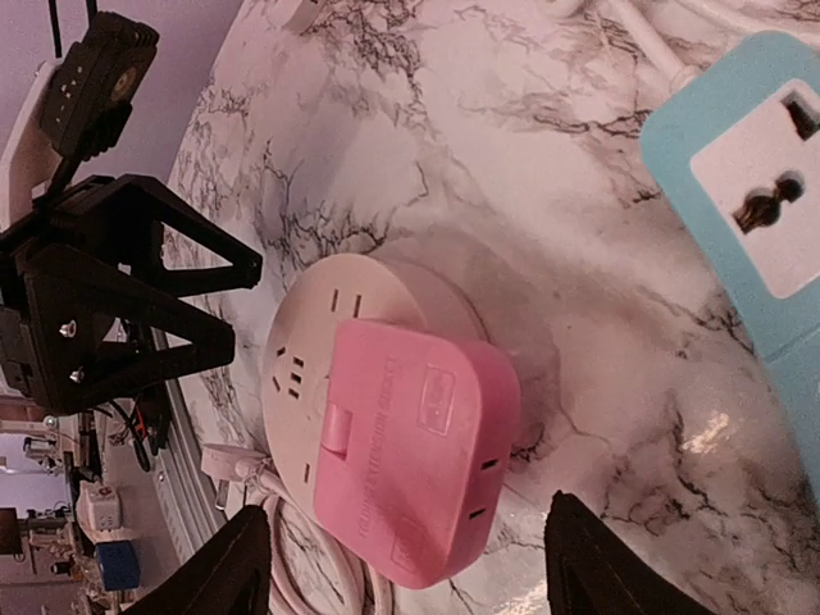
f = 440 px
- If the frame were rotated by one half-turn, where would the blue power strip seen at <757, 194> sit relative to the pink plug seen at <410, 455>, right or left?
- left
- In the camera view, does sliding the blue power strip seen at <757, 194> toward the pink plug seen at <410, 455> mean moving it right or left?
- left
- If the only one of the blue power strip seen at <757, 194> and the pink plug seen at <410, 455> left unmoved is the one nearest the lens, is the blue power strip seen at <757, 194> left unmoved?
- yes
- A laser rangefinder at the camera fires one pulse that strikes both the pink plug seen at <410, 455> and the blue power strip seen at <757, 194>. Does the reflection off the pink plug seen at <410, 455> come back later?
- yes
